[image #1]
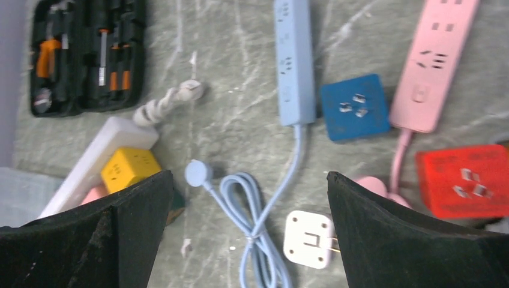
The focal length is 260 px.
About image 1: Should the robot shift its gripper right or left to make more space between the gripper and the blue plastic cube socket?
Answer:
left
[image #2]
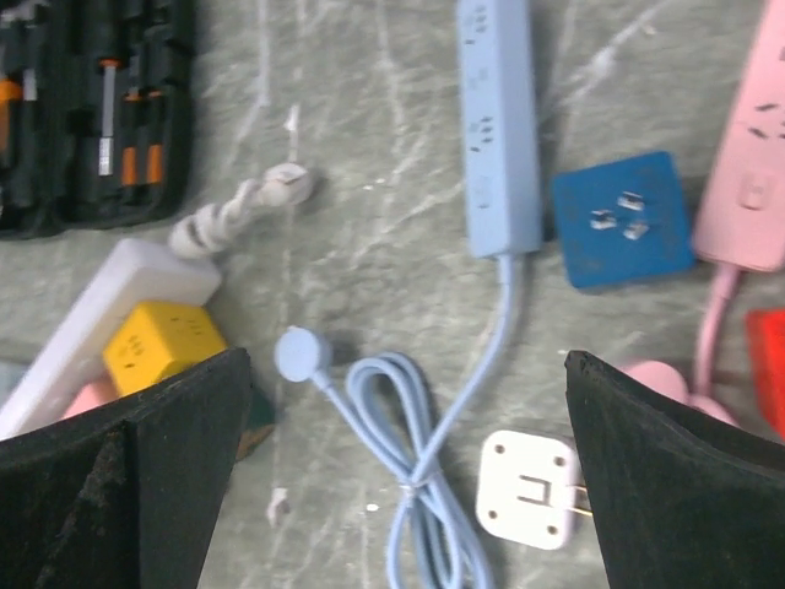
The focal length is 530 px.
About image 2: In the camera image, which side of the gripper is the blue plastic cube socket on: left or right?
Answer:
right
